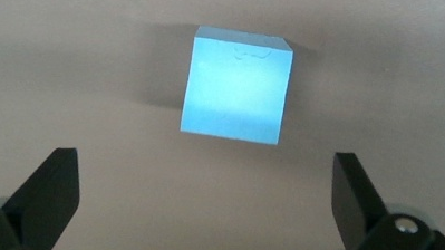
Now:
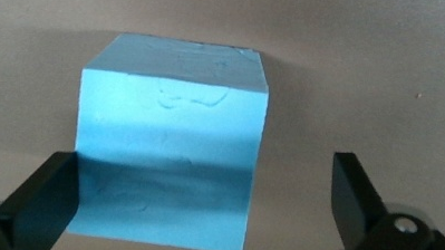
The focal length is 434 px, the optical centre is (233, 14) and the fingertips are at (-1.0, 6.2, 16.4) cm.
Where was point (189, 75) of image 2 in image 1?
[250, 42]
